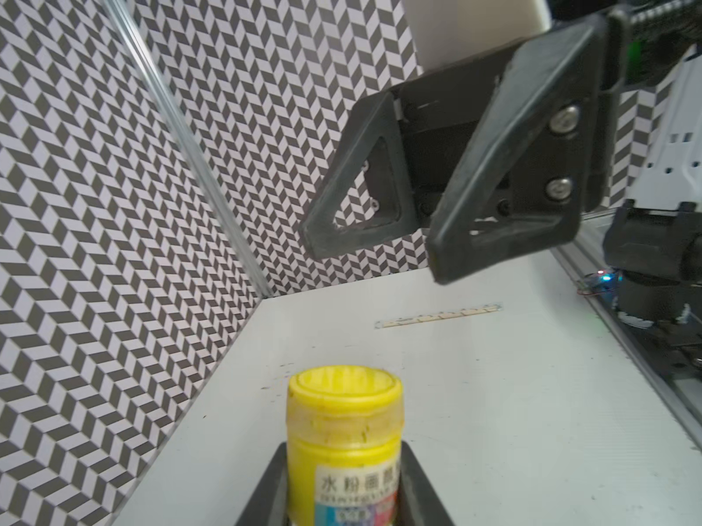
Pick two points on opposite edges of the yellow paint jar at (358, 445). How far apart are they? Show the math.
Actual span ≈ 2.9 cm
Edge pixels: (287, 445), (400, 445)
Span in pixels = 400 - 287 = 113 px
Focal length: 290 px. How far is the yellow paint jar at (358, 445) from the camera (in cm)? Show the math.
Depth = focal length · actual span / span in pixels = 290 · 2.9 / 113 = 7.4 cm
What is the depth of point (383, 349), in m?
0.511
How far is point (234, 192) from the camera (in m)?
0.755
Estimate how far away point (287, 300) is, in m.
0.773
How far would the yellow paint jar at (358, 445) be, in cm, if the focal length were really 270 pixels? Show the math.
Depth = focal length · actual span / span in pixels = 270 · 2.9 / 113 = 6.9 cm
